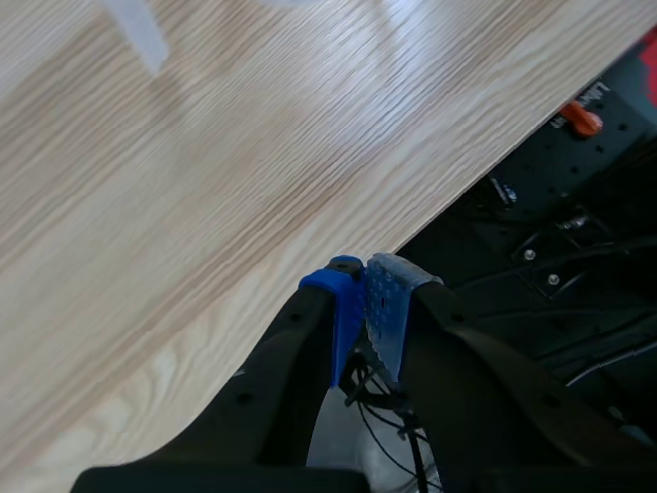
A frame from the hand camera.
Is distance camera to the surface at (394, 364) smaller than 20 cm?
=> Yes.
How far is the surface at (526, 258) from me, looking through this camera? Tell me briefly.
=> 37.8 cm or so.
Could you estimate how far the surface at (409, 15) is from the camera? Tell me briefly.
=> About 20.1 cm from the camera.
